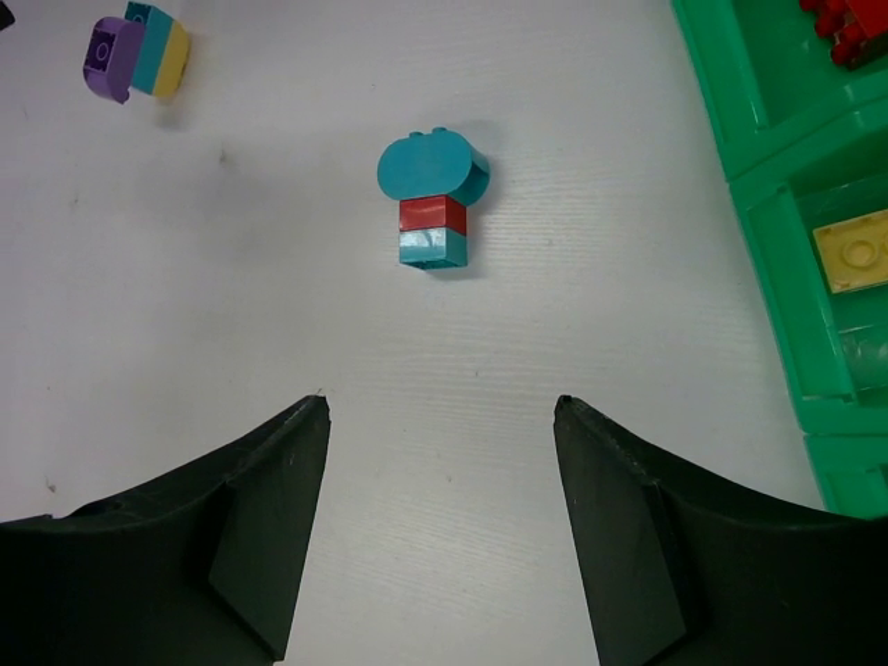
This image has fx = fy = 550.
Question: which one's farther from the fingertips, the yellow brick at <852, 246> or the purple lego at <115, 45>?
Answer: The purple lego.

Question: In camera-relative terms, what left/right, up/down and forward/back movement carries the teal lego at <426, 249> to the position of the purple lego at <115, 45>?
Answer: Left 23.4 cm, up 16.6 cm, forward 8.3 cm.

